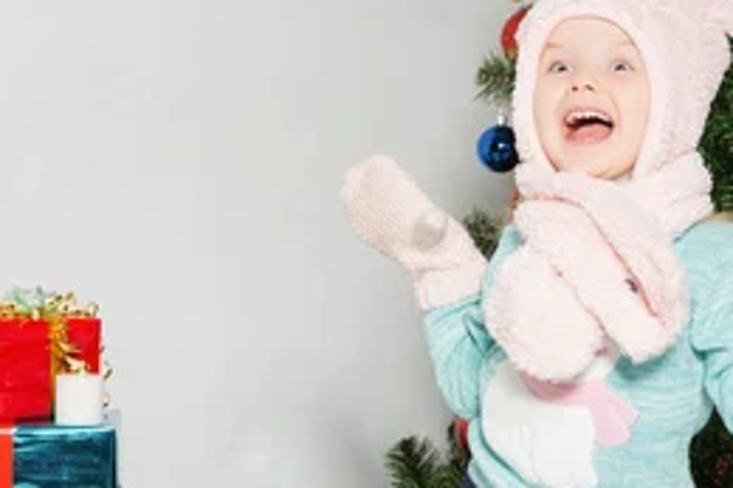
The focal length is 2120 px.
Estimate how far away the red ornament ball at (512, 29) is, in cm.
239.8
